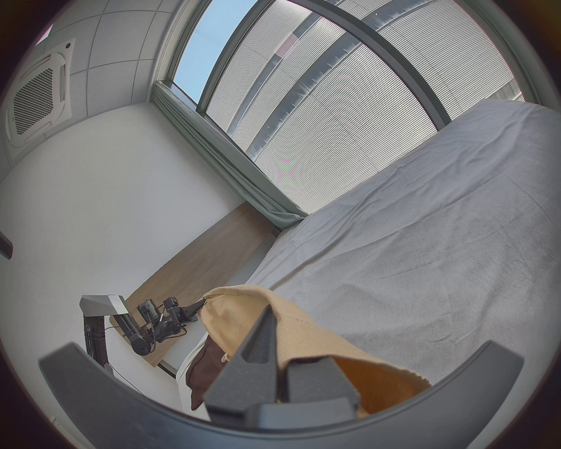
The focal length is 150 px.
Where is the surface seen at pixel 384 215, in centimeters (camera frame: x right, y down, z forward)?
(36.5, -3.1, 46.6)

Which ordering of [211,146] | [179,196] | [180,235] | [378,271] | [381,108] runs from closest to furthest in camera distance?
[378,271]
[381,108]
[180,235]
[179,196]
[211,146]

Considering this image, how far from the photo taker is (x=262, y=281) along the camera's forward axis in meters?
0.83

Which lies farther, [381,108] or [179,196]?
[179,196]

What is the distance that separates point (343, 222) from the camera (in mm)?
679

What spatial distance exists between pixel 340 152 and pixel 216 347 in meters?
1.31

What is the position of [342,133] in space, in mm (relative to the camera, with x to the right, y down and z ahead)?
(433, -640, 921)

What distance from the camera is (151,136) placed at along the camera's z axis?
1153 mm

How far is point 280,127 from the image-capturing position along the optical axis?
3.537ft

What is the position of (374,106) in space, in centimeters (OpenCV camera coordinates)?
(62.1, -77.4, 73.6)

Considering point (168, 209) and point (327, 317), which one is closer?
point (327, 317)

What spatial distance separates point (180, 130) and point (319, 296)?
6.408ft

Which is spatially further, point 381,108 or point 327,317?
point 381,108

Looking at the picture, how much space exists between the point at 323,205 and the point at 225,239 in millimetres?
862

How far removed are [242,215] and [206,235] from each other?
1.306ft

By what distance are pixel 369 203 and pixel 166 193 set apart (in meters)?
1.43

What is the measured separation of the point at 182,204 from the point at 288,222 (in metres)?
0.92

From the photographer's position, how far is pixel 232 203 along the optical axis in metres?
1.43

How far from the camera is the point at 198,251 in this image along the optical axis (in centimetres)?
100.9

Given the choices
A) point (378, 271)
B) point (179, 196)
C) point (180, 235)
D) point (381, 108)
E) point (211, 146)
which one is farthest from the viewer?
point (211, 146)

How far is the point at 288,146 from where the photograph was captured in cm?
113.4

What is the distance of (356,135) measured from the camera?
0.89m

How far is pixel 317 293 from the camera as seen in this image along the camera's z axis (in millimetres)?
430
